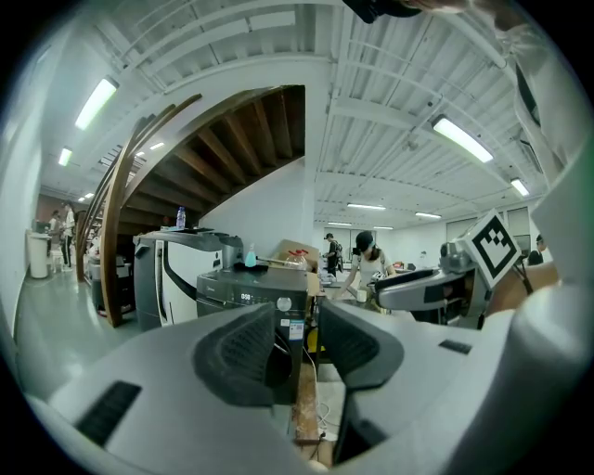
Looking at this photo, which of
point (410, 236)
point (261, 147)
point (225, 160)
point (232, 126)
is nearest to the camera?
point (232, 126)

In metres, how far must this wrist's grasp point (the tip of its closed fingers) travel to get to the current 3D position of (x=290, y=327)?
0.61

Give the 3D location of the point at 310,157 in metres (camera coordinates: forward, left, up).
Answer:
(1.948, -0.171, 1.184)

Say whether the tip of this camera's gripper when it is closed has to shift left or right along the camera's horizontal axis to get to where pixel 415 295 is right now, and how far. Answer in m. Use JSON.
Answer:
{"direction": "right", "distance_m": 0.120}

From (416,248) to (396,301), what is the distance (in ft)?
20.01

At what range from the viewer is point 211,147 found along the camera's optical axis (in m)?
1.10

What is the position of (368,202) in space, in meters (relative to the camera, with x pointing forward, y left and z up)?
(4.205, -2.225, 1.066)

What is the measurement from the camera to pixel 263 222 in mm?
2103

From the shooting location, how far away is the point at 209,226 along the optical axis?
6.700 feet

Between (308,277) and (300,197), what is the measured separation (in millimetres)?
1380

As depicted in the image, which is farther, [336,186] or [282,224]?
[336,186]

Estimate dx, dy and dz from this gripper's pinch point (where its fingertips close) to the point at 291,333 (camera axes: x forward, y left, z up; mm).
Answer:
(476, 42, -413)

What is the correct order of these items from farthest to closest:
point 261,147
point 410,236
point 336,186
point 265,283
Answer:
point 410,236 > point 336,186 > point 261,147 > point 265,283

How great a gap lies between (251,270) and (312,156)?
5.950 ft

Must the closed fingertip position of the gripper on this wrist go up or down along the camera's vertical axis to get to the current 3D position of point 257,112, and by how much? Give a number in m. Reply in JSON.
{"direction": "up", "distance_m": 1.207}

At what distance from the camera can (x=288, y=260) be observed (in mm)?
1483

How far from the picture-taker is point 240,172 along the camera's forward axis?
5.979ft

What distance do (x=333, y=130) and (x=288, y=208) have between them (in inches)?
51.75

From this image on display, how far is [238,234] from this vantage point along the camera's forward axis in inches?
81.21

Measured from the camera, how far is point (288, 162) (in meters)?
2.08

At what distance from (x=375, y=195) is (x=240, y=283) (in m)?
4.15

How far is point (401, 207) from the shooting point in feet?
13.77

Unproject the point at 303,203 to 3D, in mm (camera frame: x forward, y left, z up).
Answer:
(2279, -80, 530)

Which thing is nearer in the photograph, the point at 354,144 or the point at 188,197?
the point at 188,197

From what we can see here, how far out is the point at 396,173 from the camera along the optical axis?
7.867ft

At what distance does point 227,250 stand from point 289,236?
93.7cm
